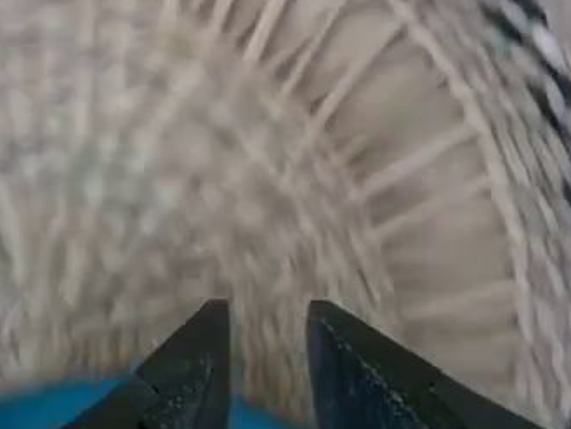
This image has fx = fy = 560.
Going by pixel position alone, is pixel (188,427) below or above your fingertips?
Pixel (188,427) appears below the fingertips in the frame.
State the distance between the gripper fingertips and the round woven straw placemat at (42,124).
It's 4 inches.
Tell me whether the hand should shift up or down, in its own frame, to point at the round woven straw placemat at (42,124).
Move the gripper up.
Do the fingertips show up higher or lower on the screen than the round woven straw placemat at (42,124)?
In the camera image, the fingertips appear lower than the round woven straw placemat at (42,124).
